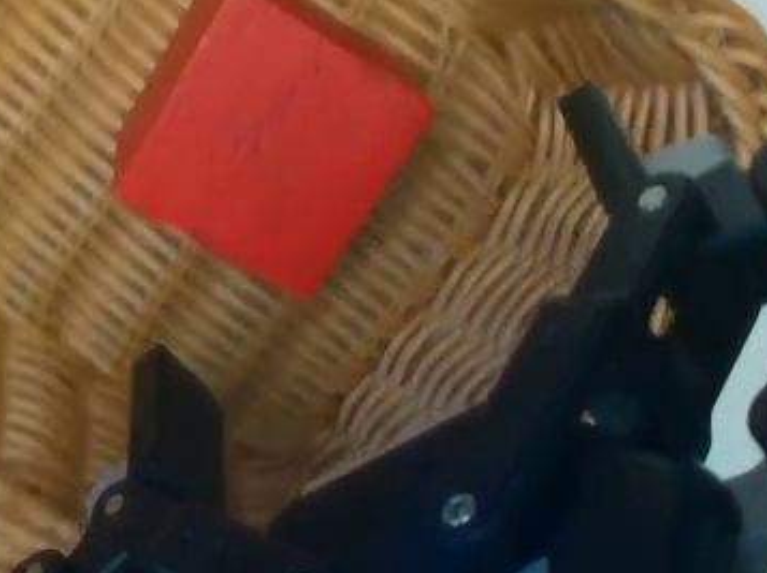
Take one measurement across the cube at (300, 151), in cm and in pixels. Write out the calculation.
True size ≈ 6.0 cm
Edge pixels: (156, 67), (380, 198)
Size in pixels = √((380 - 156)² + (198 - 67)²) = 259 px
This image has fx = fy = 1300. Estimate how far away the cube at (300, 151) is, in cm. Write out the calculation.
Depth = focal length × true size / size in pixels = 1300 × 6.0 / 259 = 30.1 cm
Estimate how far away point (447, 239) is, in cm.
33.9
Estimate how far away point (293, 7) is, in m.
0.287
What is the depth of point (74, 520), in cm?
32.4
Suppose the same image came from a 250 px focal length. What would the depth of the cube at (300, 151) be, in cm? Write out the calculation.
Depth = focal length × true size / size in pixels = 250 × 6.0 / 259 = 5.8 cm
